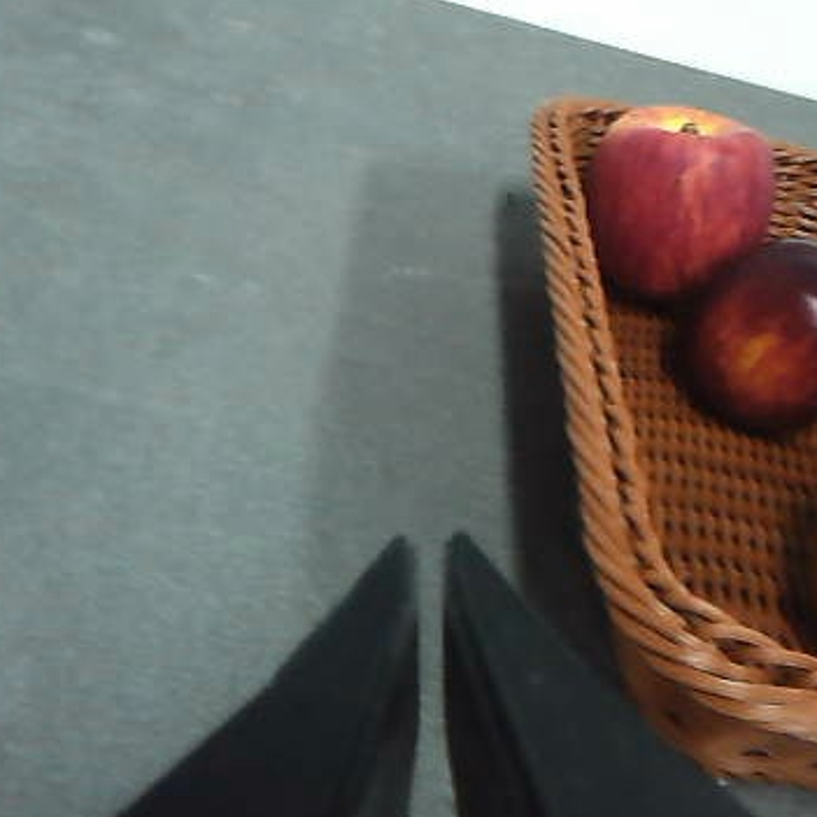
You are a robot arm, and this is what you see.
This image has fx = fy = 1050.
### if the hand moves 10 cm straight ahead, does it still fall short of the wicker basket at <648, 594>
No.

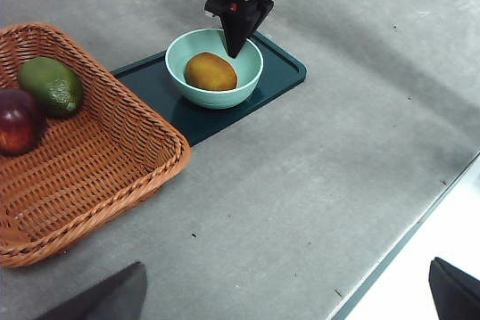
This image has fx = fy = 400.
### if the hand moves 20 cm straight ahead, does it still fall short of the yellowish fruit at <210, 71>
Yes.

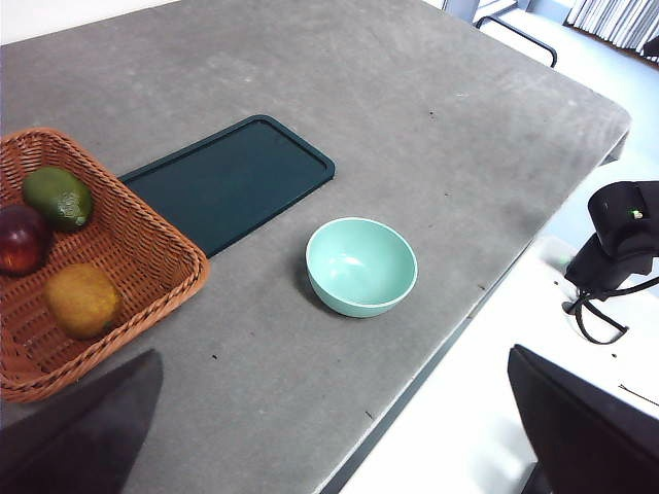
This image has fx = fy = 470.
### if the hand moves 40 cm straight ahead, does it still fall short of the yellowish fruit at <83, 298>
No.

